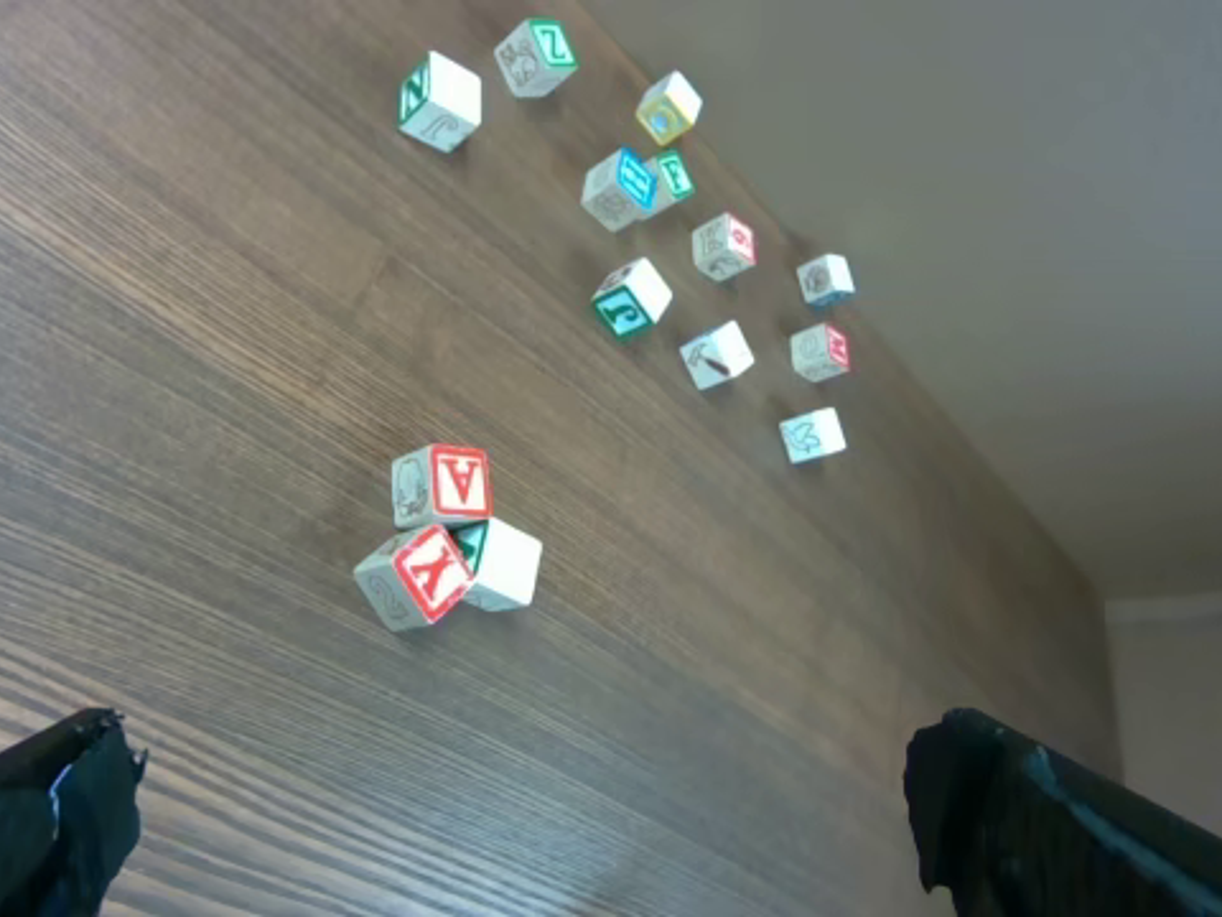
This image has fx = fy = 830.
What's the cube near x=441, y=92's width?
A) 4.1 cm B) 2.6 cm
A
